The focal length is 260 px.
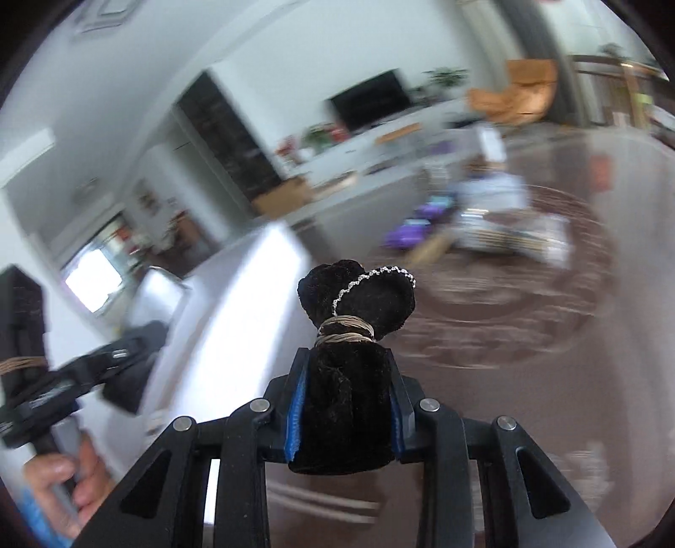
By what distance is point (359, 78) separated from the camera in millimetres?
2144

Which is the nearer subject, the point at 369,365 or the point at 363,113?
the point at 369,365

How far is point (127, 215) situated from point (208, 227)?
231.6cm

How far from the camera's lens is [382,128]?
2.370m

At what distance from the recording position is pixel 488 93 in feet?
4.575

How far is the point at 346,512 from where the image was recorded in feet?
0.454

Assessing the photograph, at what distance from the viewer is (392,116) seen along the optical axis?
236.0cm

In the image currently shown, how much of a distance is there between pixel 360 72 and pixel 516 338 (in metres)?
3.072

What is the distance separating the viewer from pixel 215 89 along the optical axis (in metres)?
2.268

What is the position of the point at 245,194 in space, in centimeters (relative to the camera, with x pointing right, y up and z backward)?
(-135.0, 135.1, -332.1)

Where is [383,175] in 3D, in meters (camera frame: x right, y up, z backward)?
(0.404, 1.092, -2.287)

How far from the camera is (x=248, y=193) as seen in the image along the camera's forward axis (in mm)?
3310

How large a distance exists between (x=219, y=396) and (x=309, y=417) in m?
0.245

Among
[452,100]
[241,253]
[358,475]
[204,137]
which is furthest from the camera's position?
[204,137]

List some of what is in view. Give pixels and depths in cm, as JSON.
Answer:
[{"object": "black velvet pouch", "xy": [349, 374], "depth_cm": 8.8}]

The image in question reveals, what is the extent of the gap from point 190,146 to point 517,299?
404.1 centimetres

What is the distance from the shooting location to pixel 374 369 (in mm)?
89

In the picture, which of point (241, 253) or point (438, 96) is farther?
point (438, 96)
